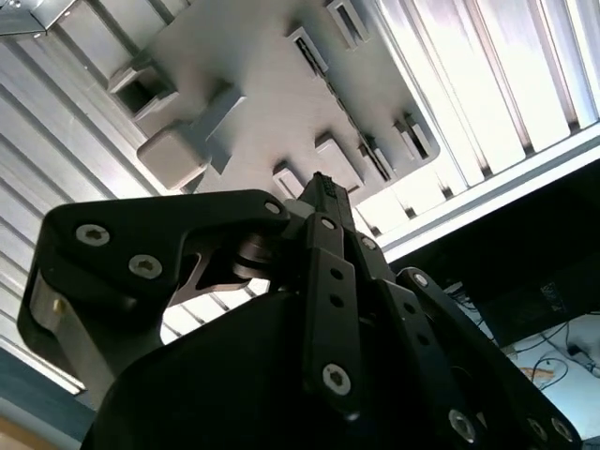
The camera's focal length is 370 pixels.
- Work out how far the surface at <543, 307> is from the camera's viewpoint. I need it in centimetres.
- 104.6 cm
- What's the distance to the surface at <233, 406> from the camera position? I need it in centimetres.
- 6.1 cm
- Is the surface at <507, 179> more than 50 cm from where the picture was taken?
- no
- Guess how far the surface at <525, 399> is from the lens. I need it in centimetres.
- 8.6 cm
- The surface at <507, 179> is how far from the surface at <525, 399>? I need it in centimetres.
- 31.1 cm
